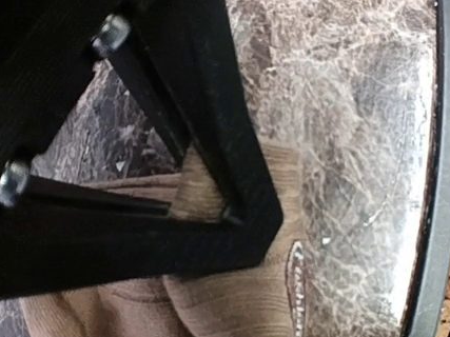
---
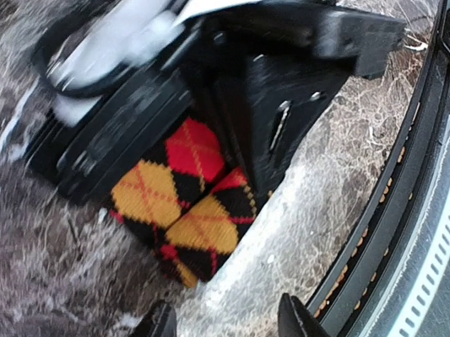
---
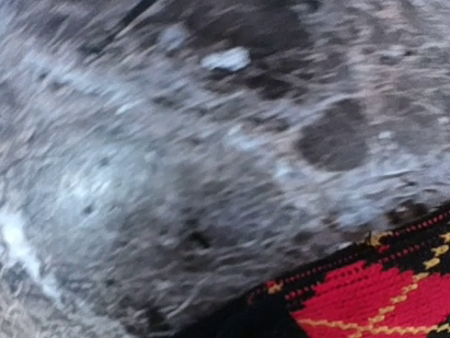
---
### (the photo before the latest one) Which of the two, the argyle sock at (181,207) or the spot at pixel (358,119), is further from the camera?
Probably the spot at pixel (358,119).

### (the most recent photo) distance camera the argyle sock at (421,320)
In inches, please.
Roughly 3in from the viewpoint.

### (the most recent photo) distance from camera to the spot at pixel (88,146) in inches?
3in, roughly.

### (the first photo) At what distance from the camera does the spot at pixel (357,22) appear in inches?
It's roughly 4in from the lens.

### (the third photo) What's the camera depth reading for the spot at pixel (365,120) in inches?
Looks like 3in.

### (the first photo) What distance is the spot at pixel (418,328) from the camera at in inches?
The spot at pixel (418,328) sits about 3in away.

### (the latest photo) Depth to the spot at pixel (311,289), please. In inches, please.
3in.

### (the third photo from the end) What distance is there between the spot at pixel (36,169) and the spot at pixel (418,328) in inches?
That's roughly 6in.

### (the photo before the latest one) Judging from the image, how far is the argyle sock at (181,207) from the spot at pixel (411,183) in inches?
Approximately 8in.

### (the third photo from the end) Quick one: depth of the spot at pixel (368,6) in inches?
Somewhere near 4in.

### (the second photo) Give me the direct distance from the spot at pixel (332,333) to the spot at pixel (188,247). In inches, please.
approx 5in

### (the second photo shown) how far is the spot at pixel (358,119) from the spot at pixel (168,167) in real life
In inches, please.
Looks like 6in.

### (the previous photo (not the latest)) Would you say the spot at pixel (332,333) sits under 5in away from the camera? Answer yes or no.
no

